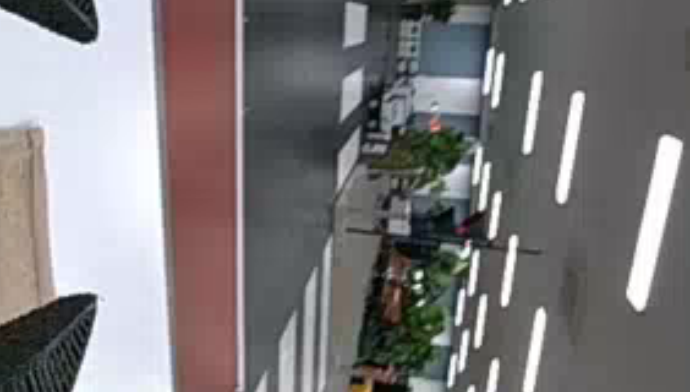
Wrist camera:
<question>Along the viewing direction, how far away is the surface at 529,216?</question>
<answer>Looks like 7.92m.</answer>
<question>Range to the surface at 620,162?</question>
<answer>About 4.65m.</answer>
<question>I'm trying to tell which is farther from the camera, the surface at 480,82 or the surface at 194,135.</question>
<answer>It would be the surface at 480,82.</answer>
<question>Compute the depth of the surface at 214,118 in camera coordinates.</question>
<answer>I'd estimate 2.67m.</answer>
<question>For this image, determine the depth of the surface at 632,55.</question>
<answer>I'd say 4.56m.</answer>
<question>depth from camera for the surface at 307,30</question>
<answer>That's 4.50m.</answer>
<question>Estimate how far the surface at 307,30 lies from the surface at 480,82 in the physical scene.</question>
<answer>I get 10.43m.</answer>
